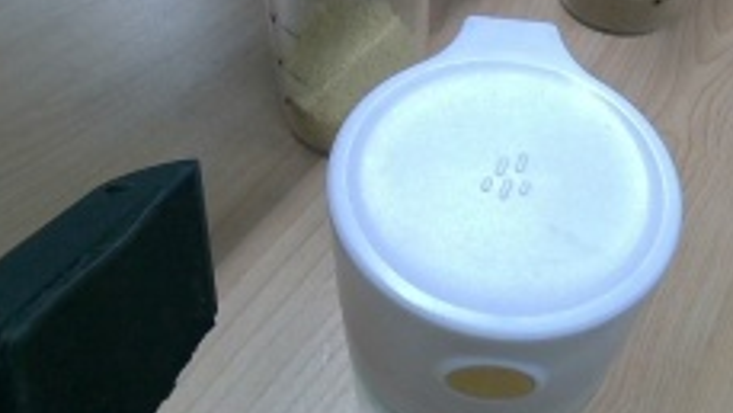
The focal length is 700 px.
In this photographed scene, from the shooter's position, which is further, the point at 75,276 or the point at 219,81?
the point at 219,81

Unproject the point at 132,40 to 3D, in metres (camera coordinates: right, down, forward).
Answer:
(-0.139, -0.101, 0.434)

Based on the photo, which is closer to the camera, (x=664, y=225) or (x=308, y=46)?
(x=664, y=225)

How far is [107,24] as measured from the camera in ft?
1.453

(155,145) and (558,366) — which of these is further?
(155,145)

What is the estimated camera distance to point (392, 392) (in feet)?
0.632

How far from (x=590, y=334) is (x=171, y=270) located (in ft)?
0.321

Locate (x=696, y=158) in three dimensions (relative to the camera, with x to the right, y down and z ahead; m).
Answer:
(0.185, -0.026, 0.370)

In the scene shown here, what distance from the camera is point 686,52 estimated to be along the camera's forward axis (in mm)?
420

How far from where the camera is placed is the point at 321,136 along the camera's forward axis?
367 millimetres

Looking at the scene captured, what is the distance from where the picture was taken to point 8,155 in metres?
0.383

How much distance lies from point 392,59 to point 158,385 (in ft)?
0.860

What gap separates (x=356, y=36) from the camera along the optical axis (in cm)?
31.7

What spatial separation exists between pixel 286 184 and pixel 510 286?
23.0 cm

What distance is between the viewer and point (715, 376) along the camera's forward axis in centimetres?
29.8

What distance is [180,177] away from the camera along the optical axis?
88mm

